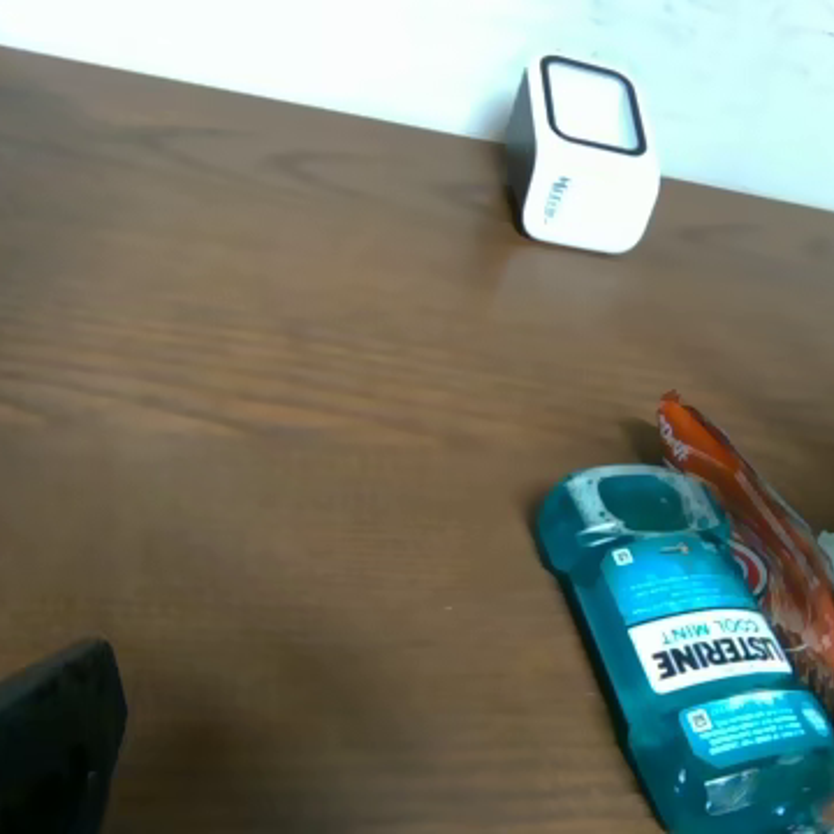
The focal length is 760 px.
The left/right displacement of the long red snack packet seen at (777, 552) relative to the tool tip is 12.1 cm to the right.
In the left-right direction, the white barcode scanner is displaced from the claw by 6.4 cm to the right.
To line up with the mouthwash bottle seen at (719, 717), the gripper must shift right.
